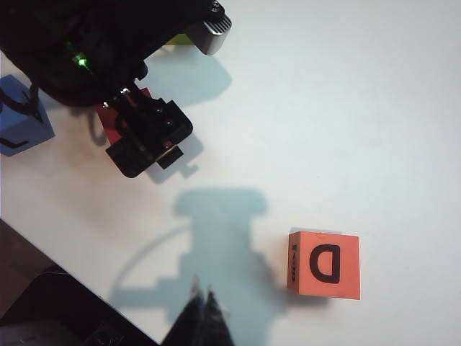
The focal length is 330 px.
[request] If a card slides sideways across the lens and the blue block seen at (19, 129) is still visible after the orange block seen at (324, 261) is hidden, which side did the card come from, left or right?
[reply] right
[request] If the blue block seen at (19, 129) were pushed to the left in the image, would it end up nearer the photo's centre?
[reply] no
[request] If the photo were rotated 90 degrees clockwise, which would be further right: the blue block seen at (19, 129) or the orange block seen at (324, 261)?
[reply] the blue block
[request] If you pan a magnifier downward starting at the photo's top edge, which of the blue block seen at (19, 129) or the orange block seen at (324, 261) does it pass over first?
[reply] the blue block
